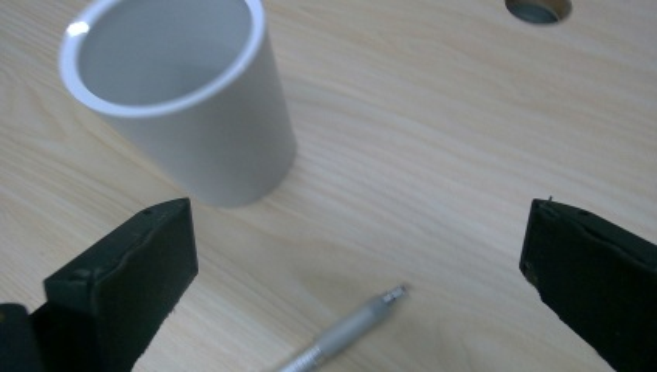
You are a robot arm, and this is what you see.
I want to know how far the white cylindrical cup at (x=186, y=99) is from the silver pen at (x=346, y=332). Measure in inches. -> Best guess: 5.1 in.
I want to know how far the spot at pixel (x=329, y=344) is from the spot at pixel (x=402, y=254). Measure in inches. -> Best guess: 2.4 in.
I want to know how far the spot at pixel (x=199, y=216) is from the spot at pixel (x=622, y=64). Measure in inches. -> Best guess: 12.0 in.
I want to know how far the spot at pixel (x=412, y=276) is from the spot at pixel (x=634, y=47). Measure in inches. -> Best guess: 9.3 in.
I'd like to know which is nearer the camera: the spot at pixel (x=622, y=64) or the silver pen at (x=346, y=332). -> The silver pen at (x=346, y=332), I think.
